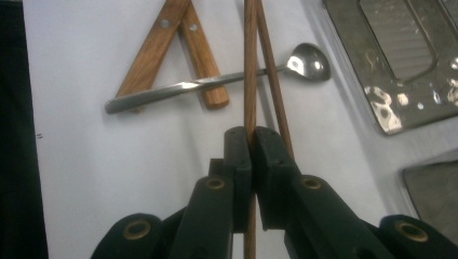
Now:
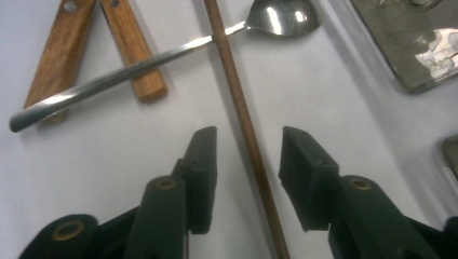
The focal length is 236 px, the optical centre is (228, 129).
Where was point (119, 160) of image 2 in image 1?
[185, 151]
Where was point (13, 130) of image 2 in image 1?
[107, 111]
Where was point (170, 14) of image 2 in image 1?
[229, 44]
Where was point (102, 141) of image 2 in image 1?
[171, 134]
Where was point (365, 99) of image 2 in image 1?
[357, 134]
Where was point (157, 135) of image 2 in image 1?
[215, 136]
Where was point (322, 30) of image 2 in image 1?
[332, 81]
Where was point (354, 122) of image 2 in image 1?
[350, 149]
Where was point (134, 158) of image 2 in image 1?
[197, 151]
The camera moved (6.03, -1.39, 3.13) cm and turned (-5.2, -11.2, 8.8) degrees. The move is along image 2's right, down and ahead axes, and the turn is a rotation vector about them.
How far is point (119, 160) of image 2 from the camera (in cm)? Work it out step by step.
Match in image 1: (185, 151)
Lens distortion: small
Corrected for the turn = (185, 151) rotated by (5.2, 11.2, -8.8) degrees = (234, 132)
Parallax in x = 234 - 119 = 115 px
Pixels from centre = 234 - 228 = 6 px
Depth = (focal length * move right - pixels from centre * move ahead) / parallax = (236 * 6.03 - 6 * 3.13) / 115 = (1423.08 - 18.78) / 115 = 1404.3 / 115 = 12.2 cm
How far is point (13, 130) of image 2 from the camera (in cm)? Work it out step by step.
Match in image 1: (107, 111)
Lens distortion: small
Corrected for the turn = (107, 111) rotated by (5.2, 11.2, -8.8) degrees = (157, 106)
Parallax in x = 157 - 13 = 144 px
Pixels from centre = 157 - 228 = -71 px
Depth = (focal length * move right - pixels from centre * move ahead) / parallax = (236 * 6.03 - (-71) * 3.13) / 144 = (1423.08 - (-222.23)) / 144 = 1645.31 / 144 = 11.4 cm
